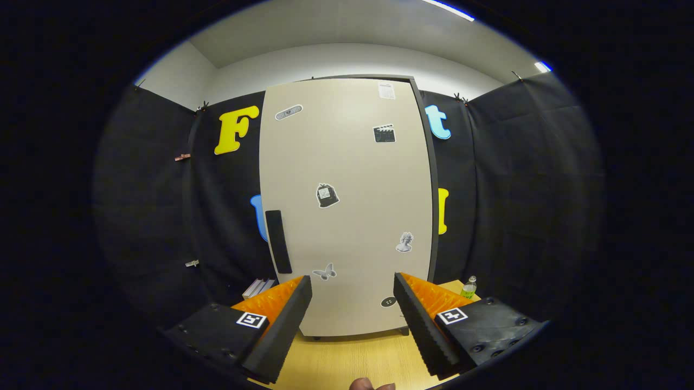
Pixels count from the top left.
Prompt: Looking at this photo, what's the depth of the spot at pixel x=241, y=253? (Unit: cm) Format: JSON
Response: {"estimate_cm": 78.4}

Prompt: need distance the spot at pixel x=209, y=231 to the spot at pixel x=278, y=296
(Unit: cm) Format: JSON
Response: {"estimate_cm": 98.9}

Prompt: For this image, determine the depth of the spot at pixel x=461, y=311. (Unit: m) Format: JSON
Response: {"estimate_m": 0.062}

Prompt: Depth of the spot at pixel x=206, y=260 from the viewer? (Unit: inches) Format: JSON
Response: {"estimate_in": 28.1}

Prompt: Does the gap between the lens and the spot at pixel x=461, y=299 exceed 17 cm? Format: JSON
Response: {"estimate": false}

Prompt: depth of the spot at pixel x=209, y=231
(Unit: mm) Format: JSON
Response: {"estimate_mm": 748}

